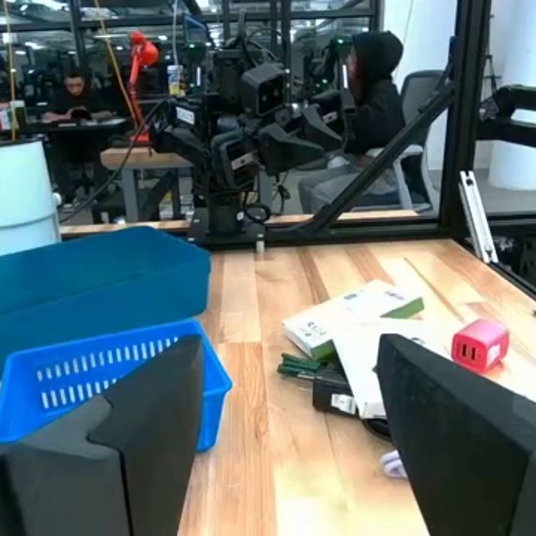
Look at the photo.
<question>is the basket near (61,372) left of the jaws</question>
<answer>Yes.</answer>
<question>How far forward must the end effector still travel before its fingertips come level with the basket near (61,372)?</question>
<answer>Approx. 24 centimetres.</answer>
